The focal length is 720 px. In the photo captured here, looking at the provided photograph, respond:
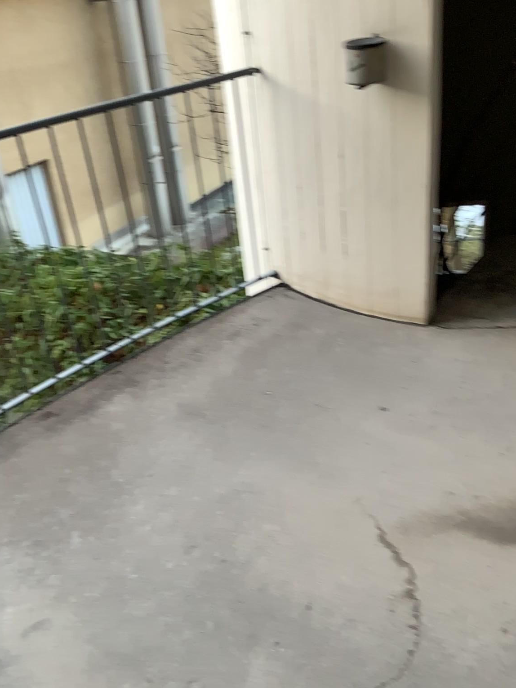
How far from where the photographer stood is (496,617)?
1.75 metres

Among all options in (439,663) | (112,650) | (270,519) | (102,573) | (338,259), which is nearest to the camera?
(439,663)

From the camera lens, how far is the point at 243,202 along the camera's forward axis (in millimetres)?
3470

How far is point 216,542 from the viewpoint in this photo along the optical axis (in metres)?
2.06

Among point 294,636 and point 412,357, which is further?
point 412,357

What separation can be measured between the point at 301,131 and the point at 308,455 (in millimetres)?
1427

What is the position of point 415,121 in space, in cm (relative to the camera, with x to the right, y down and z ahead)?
(60, -84, 271)

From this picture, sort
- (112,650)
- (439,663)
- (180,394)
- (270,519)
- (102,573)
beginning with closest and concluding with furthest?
(439,663), (112,650), (102,573), (270,519), (180,394)

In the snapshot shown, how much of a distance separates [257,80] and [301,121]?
31 centimetres

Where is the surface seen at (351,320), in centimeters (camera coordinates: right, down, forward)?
(42, -11, 319)

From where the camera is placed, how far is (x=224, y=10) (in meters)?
3.19

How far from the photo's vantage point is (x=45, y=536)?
214cm

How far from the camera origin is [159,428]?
2583mm

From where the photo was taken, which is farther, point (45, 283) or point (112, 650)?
point (45, 283)

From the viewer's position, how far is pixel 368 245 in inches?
121

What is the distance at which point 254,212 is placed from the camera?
3494 millimetres

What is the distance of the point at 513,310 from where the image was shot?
124 inches

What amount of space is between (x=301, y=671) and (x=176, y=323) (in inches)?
73.6

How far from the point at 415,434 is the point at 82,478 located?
3.67 ft

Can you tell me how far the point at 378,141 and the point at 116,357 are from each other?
1401 mm

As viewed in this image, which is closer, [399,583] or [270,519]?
[399,583]

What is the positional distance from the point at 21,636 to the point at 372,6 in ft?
7.67

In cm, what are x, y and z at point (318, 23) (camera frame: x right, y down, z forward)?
(23, -123, 274)
